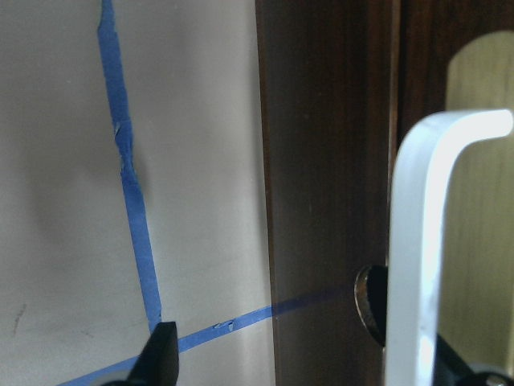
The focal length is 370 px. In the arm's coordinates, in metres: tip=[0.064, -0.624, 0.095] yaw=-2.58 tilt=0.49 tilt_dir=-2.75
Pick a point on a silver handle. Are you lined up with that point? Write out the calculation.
Silver handle: at (414, 241)
Going straight down, the gripper lands at: (210, 257)
Offset right in the picture ≈ 0.006 m
Offset up in the picture ≈ 0.054 m
Picture right, in the arm's axes = (cos(yaw), sin(yaw)) = (cos(-2.58), sin(-2.58)) = (-0.846, -0.533)
Picture up, in the arm's axes = (-sin(yaw), cos(yaw)) = (0.533, -0.846)
Move = offset right × picture right + offset up × picture up = 0.006 × (-0.846, -0.533) + 0.054 × (0.533, -0.846) = (0.024, -0.049) m
Goal = tip + move = (0.064, -0.624) + (0.024, -0.049) = (0.088, -0.673) m
Distance to move = √(0.024² + (-0.049)²) = 0.055 m
Lined up (within 0.02 m)? 0.055 ≥ 0.02, so no
